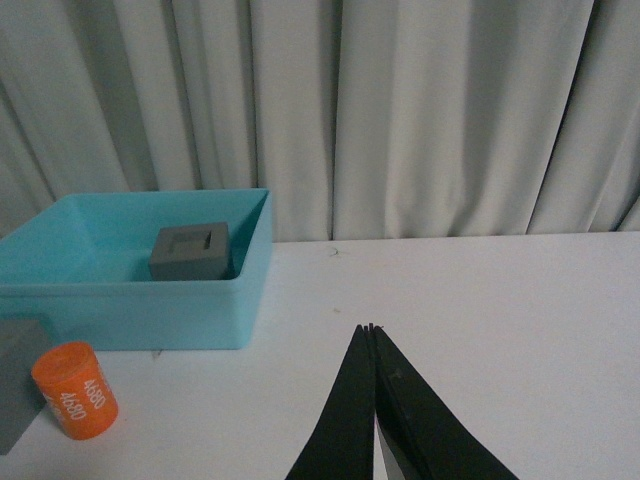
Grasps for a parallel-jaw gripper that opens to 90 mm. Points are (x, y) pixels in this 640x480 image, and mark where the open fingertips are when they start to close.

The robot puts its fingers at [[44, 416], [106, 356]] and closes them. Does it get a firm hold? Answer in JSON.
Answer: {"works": true}

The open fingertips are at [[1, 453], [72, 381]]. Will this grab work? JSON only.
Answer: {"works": false, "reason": "finger_hits_object"}

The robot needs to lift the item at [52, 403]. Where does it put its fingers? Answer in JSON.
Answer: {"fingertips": [[30, 406], [112, 362]]}

